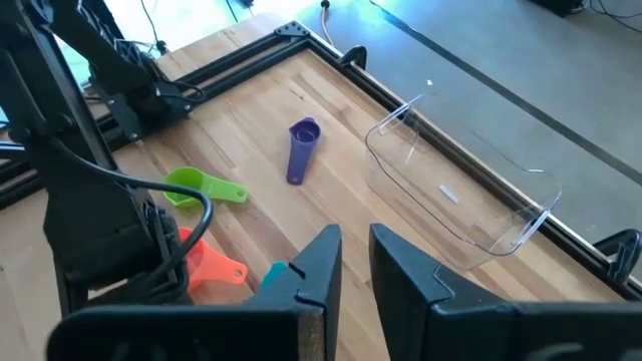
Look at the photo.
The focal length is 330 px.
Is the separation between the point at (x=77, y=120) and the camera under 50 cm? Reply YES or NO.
YES.
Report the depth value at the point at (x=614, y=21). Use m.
2.292 m.
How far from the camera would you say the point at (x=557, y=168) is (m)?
1.650 m.
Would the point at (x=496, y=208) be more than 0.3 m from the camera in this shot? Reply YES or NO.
YES.
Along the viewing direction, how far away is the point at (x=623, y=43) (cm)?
216.9 cm.
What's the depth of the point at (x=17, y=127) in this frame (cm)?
22.7 cm.
